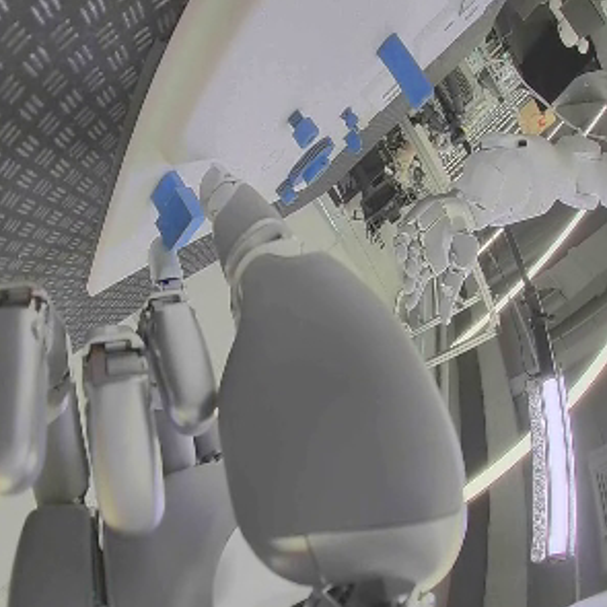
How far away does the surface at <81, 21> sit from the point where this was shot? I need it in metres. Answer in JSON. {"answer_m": 0.040}
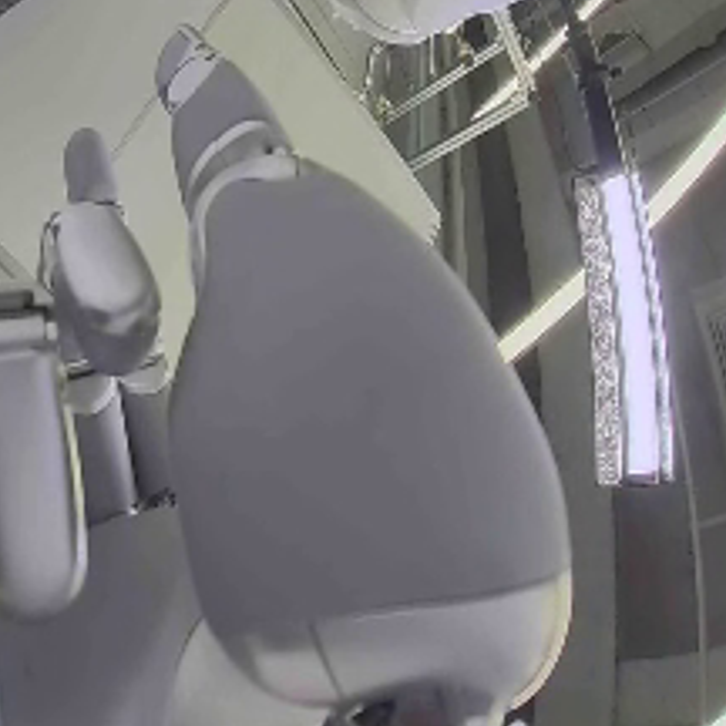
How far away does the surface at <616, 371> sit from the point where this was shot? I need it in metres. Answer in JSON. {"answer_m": 0.655}
